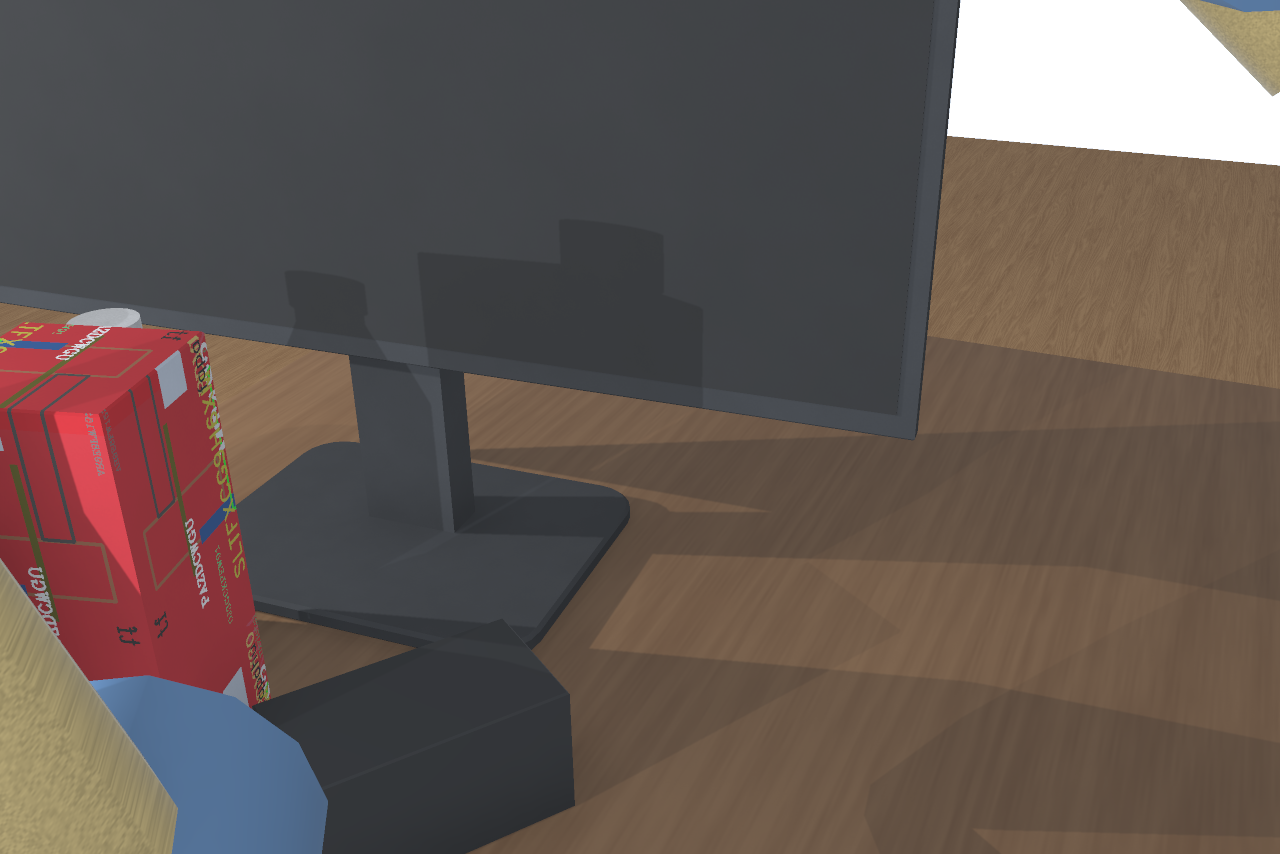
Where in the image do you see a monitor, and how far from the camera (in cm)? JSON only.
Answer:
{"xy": [486, 242], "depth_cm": 59.5}

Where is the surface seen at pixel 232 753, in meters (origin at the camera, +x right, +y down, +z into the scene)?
(-0.097, 0.078, 0.295)

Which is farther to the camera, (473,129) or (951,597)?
(951,597)

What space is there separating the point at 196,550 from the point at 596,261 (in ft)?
0.731

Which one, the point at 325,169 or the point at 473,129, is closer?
the point at 473,129

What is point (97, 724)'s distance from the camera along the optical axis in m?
0.252

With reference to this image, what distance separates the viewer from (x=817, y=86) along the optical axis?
507 mm

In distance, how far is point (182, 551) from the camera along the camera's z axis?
1.474 ft

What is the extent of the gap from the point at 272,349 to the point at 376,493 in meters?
2.314

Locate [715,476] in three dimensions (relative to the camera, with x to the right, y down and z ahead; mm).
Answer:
(47, 31, 770)

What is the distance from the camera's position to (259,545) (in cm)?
68.5

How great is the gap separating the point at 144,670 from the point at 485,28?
0.303 metres

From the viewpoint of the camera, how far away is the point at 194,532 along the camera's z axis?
1.499ft

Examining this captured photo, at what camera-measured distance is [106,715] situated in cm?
25.8

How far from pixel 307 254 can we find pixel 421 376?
0.085m

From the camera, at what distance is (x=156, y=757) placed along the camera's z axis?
28.2 centimetres

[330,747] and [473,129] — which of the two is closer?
[330,747]

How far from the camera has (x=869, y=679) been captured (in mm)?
591
